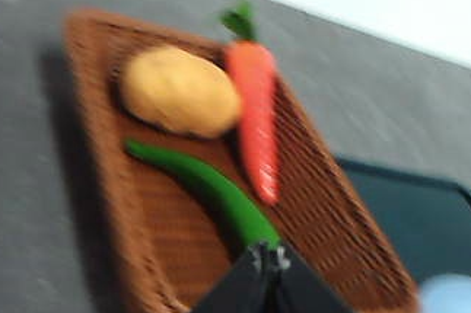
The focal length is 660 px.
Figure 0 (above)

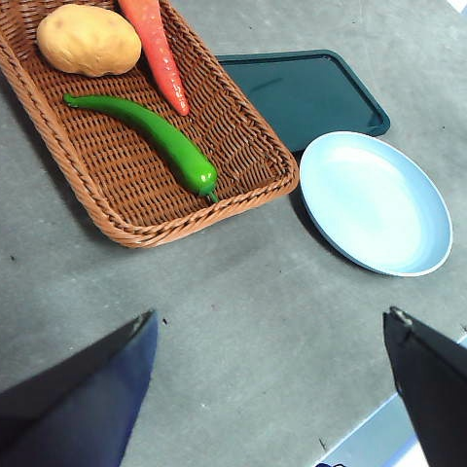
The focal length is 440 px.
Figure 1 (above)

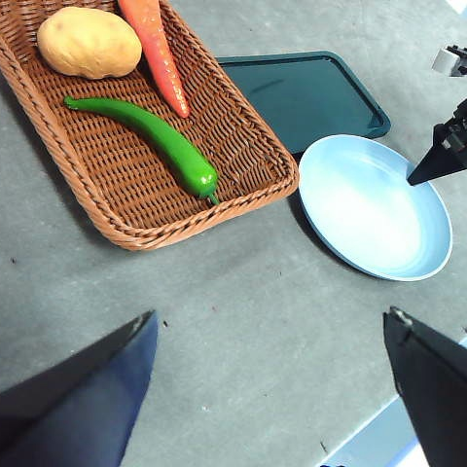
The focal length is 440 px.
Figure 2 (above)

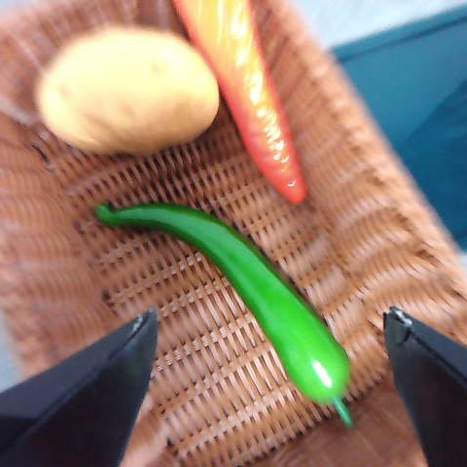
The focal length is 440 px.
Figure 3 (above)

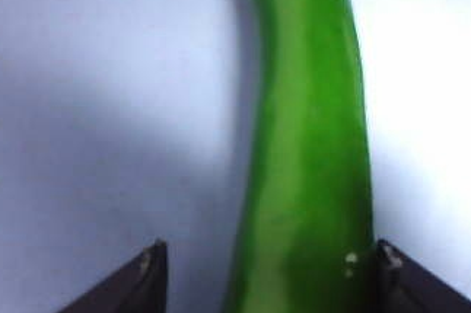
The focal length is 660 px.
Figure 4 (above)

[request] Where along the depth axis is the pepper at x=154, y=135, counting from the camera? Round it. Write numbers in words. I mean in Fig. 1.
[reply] forty-one centimetres
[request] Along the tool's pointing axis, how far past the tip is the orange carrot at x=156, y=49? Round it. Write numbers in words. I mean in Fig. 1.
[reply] thirty-seven centimetres
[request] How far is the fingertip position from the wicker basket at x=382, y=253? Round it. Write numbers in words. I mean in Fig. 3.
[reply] thirteen centimetres
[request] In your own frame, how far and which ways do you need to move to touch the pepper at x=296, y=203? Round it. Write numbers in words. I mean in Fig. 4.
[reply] one centimetre right, one centimetre up, one centimetre forward
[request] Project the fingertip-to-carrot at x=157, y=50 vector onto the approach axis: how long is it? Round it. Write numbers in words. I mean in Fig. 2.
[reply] thirty-seven centimetres
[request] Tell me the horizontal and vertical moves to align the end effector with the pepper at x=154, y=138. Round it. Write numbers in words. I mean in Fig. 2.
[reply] eleven centimetres left, one centimetre up
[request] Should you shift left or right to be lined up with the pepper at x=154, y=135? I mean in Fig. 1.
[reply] left
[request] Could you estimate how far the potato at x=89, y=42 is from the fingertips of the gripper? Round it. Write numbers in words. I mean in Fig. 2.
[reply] thirty-eight centimetres
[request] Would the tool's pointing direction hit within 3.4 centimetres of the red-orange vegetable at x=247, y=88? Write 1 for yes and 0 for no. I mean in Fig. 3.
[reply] 0
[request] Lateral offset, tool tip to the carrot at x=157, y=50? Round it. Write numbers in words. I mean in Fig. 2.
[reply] twelve centimetres left
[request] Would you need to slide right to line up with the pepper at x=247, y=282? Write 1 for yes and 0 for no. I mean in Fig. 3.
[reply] 0
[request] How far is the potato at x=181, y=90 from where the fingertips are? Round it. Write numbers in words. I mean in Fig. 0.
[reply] thirty-five centimetres
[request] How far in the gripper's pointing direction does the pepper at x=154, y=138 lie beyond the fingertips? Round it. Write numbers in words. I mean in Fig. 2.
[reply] thirty centimetres
